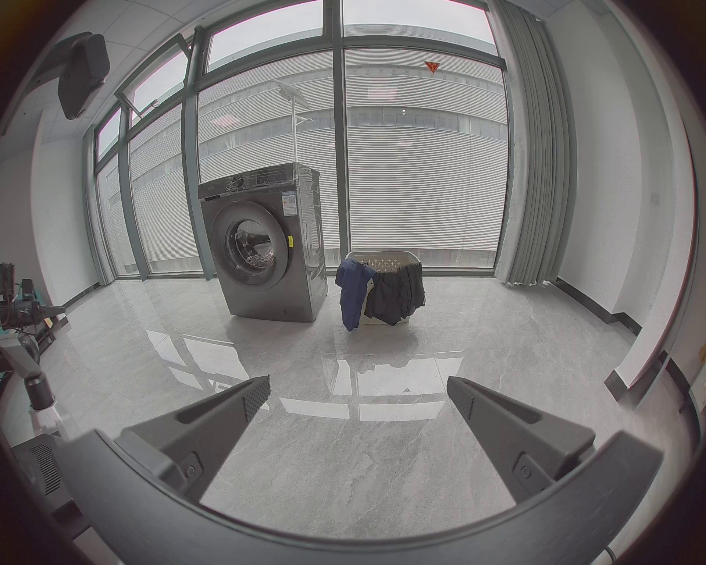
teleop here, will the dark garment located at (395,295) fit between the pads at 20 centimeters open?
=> no
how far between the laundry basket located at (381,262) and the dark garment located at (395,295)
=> 29.6 centimeters
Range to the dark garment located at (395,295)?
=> 91.5 centimeters
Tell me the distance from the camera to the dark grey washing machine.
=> 79.5 centimeters
